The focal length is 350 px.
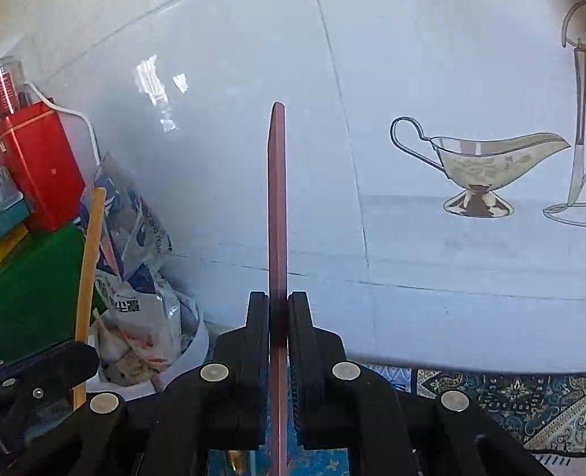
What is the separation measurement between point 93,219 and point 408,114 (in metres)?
0.21

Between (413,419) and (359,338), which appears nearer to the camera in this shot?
(413,419)

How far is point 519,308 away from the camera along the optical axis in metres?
0.27

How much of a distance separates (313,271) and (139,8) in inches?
12.58

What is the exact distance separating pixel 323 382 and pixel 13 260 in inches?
20.27

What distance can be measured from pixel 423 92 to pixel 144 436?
24.0cm

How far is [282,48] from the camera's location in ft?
0.78

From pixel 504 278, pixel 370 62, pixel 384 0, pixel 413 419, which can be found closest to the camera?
pixel 413 419

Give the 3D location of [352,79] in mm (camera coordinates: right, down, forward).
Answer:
(44, -112, 230)

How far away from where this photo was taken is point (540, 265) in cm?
23.8

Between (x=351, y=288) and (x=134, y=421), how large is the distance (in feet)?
0.97

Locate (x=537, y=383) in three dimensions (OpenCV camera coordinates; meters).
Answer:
(0.264, 0.160, 0.285)

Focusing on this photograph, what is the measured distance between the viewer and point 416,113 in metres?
0.22

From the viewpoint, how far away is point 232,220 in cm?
36.8

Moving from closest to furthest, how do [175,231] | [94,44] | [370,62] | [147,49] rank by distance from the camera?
[370,62]
[147,49]
[94,44]
[175,231]

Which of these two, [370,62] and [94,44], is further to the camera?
[94,44]

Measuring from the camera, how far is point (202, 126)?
314 millimetres

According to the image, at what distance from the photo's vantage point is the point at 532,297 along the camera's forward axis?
0.840 feet

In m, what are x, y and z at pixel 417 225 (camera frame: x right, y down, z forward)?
(0.102, -0.009, 0.274)

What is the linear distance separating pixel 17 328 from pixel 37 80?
37.6 cm

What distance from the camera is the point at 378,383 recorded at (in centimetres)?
7.7

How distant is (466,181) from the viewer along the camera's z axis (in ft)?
0.77
